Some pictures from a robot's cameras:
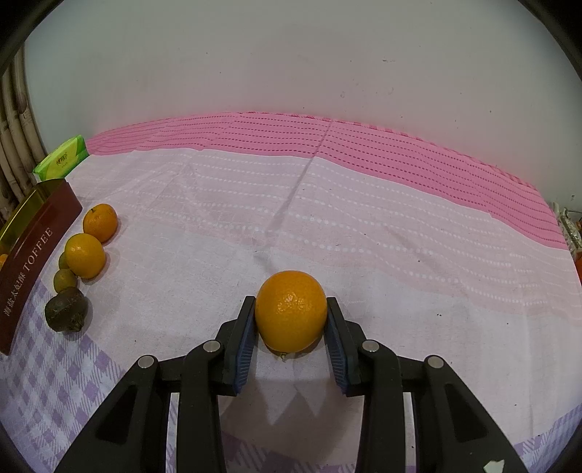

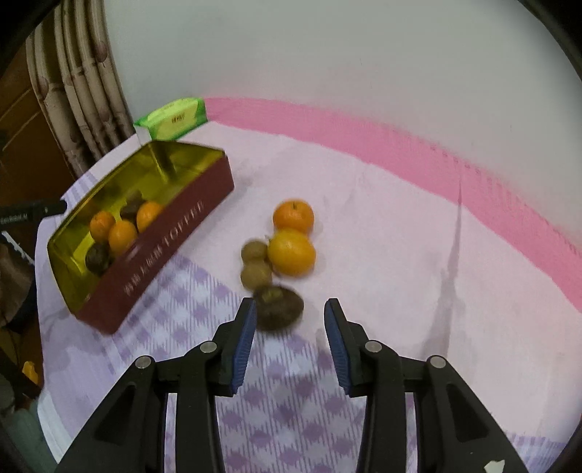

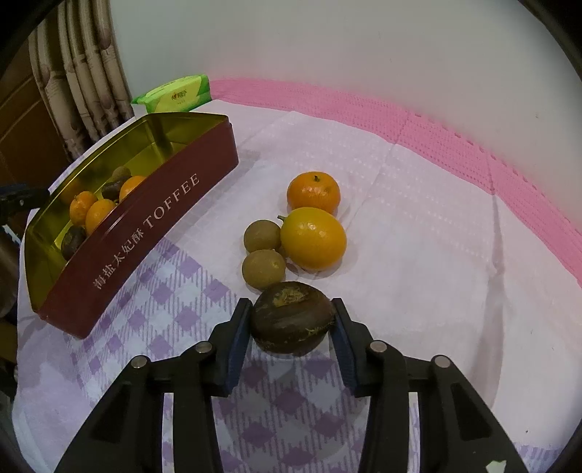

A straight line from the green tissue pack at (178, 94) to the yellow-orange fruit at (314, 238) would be 15 inches long.
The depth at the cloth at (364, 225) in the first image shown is 7 inches.
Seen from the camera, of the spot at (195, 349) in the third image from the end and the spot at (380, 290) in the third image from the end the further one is the spot at (380, 290) in the third image from the end.
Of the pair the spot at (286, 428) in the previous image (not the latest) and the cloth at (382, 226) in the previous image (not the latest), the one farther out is the cloth at (382, 226) in the previous image (not the latest).
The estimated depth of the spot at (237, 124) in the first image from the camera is 12 inches.
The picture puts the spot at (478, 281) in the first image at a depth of 5 inches.
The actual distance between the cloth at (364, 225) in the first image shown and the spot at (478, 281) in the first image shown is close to 4 inches.
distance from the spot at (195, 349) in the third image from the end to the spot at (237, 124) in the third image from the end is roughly 13 inches
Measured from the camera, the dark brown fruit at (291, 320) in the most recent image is 4 inches away.
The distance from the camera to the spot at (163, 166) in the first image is 9 inches.
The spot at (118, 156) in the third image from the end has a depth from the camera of 11 inches.
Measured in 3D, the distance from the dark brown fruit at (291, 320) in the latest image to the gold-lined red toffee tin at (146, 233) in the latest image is 5 inches.
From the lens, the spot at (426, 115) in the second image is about 11 inches away.
